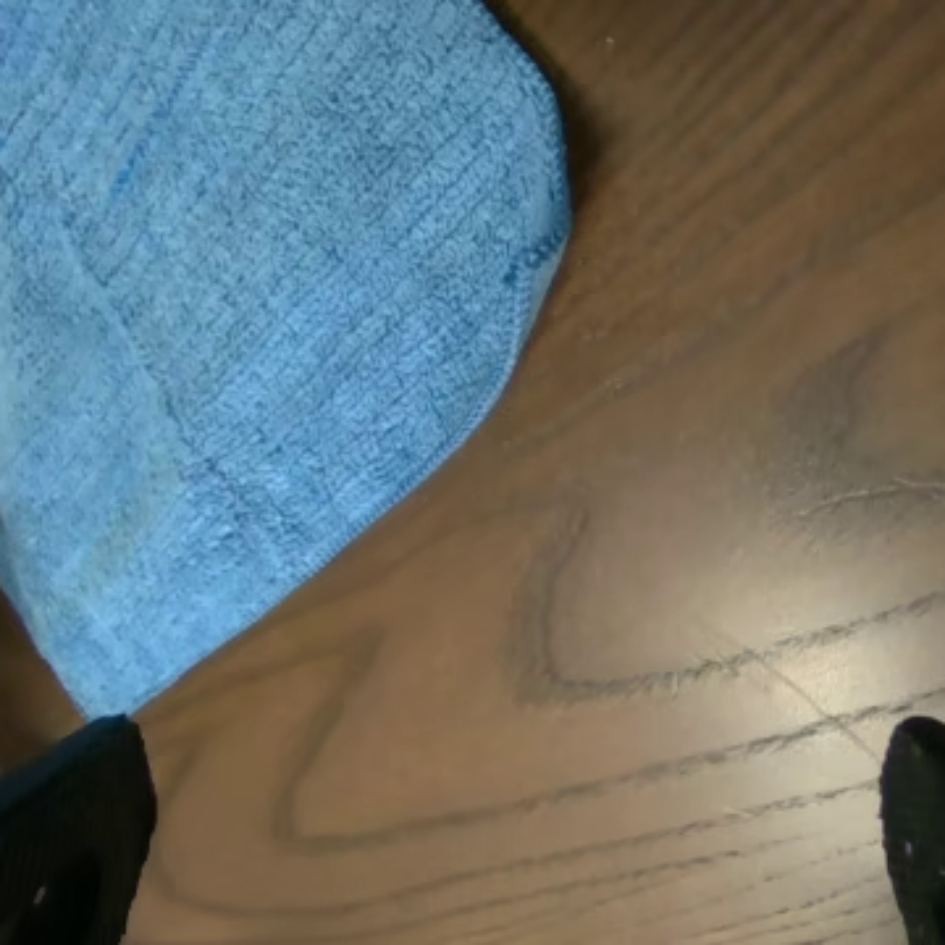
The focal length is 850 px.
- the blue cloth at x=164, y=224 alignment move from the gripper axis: Left by 9.4 centimeters and up by 3.6 centimeters
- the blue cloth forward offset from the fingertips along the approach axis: 16.7 centimeters
